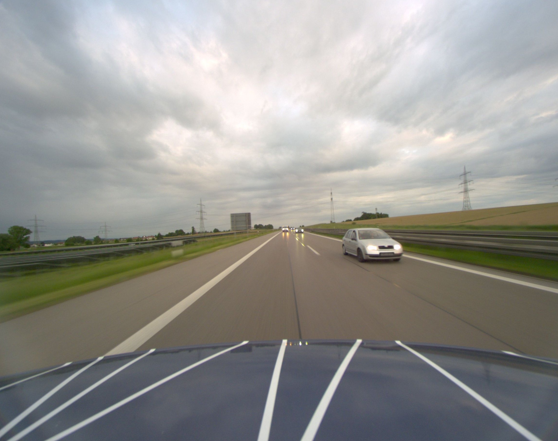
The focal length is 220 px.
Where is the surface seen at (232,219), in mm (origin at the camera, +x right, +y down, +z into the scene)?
(-9135, -92, 43671)

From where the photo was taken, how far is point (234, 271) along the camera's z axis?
8.60m

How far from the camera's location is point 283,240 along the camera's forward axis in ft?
87.0

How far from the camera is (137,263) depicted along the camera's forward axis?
10.8m

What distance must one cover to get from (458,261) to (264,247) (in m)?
12.7

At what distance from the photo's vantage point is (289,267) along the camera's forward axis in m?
8.91

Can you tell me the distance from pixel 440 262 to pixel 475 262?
1324mm

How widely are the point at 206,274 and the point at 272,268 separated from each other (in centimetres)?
255

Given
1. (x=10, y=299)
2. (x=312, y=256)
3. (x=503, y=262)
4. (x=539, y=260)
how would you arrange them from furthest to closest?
1. (x=312, y=256)
2. (x=503, y=262)
3. (x=539, y=260)
4. (x=10, y=299)

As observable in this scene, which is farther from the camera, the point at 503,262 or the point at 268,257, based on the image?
the point at 268,257

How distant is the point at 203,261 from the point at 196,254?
11.8ft

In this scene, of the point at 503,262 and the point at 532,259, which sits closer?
the point at 532,259

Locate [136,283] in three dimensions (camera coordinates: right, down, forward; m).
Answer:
(-4.64, 2.06, 7.23)

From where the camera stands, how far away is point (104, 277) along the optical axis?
8.81 meters

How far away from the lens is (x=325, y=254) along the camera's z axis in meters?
13.1

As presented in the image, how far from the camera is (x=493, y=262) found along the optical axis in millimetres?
7697

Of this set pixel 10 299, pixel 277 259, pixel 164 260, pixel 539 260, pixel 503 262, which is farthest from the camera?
pixel 164 260

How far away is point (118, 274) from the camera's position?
950cm

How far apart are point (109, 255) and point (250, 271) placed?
254 feet

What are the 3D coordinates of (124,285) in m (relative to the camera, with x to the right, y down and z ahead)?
(-4.93, 2.07, 7.09)

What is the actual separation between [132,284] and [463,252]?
1262cm

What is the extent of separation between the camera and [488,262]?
25.3 feet
